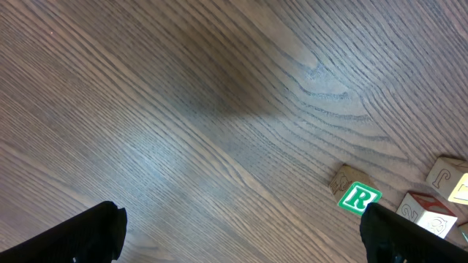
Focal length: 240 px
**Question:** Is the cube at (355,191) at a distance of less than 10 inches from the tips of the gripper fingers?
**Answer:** yep

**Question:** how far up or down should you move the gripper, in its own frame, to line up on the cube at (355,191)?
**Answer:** down: 2.8 inches

